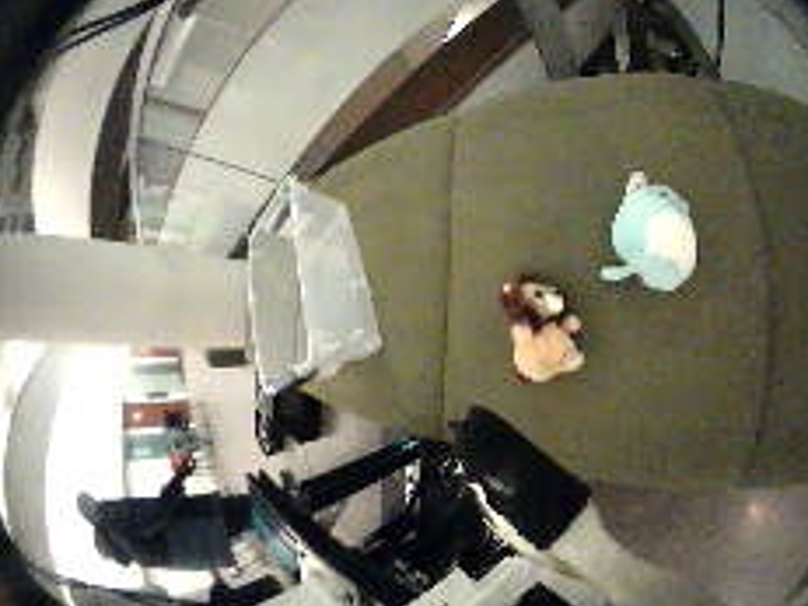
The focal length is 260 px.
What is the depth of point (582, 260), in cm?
37.3
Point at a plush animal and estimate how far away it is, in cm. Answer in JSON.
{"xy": [543, 324], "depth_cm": 33.9}
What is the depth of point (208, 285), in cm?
112.1
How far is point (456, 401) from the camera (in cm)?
48.5
